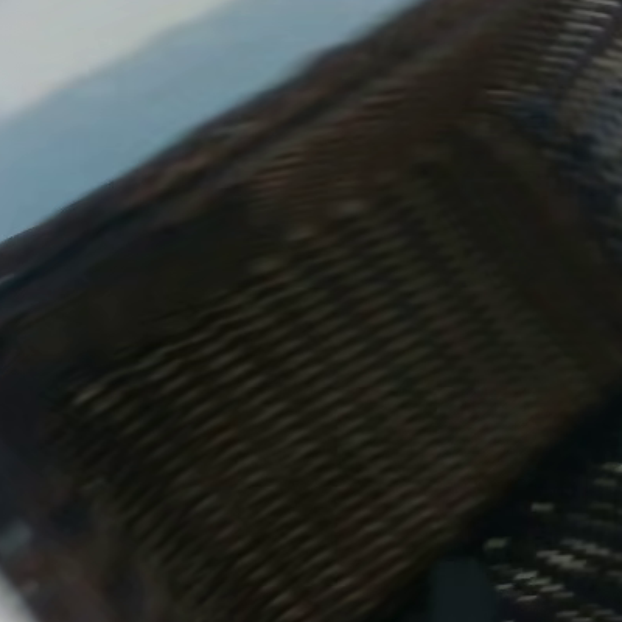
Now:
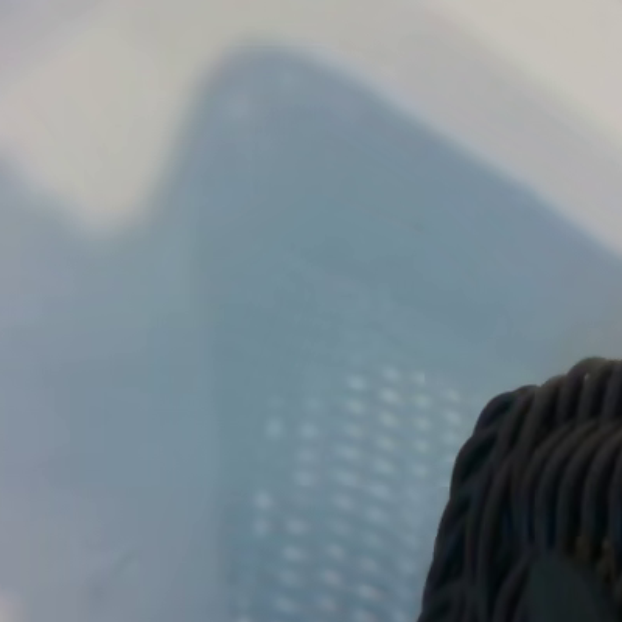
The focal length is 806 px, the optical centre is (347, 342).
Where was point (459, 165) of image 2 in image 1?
out of view
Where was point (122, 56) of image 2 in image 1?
out of view
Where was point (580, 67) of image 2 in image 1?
out of view
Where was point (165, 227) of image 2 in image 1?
out of view
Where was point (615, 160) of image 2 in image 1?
out of view
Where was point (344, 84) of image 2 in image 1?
out of view
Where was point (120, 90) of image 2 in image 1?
out of view
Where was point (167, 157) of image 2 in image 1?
out of view
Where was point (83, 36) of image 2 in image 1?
out of view
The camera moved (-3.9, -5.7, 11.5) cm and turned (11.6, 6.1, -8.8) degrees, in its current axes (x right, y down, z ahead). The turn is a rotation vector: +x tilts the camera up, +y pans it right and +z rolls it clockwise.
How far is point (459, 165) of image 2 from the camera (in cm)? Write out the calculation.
Match in image 1: out of view, so can't triangulate
Depth by eye ≈ 22.1 cm
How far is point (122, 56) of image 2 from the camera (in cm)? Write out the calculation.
Match in image 1: out of view, so can't triangulate
Depth by eye ≈ 18.0 cm
